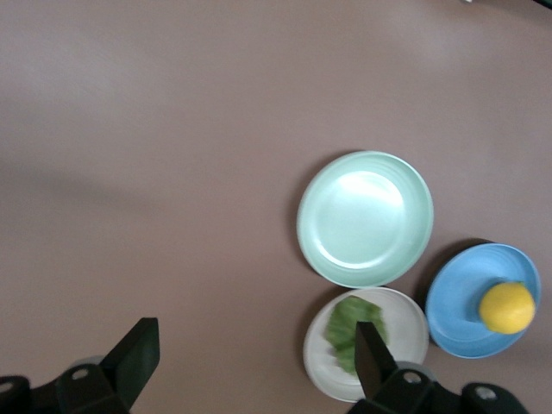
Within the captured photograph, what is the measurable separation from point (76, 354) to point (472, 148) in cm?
65.1

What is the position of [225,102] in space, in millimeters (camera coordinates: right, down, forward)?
(-70, -142, 437)

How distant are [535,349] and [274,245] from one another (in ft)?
1.68

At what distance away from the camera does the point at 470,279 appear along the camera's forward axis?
52.9 cm

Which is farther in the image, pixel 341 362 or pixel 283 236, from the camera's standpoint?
pixel 341 362

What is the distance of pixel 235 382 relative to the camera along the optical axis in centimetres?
51.5

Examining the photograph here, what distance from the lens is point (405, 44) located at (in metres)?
0.46

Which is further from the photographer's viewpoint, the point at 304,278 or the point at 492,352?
the point at 492,352

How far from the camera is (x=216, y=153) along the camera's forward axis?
448 mm

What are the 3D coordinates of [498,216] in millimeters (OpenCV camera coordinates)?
(349, 8, 527)

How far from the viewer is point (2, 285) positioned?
17.33 inches

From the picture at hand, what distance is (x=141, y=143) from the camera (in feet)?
1.42

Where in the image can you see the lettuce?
(348,320)

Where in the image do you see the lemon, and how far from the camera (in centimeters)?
(506,307), 49.5 centimeters

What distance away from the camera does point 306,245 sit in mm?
466

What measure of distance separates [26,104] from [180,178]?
0.660 feet

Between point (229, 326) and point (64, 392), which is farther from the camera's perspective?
point (229, 326)

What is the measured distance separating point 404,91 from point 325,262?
26.5 centimetres

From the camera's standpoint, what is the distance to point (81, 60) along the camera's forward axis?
0.40m
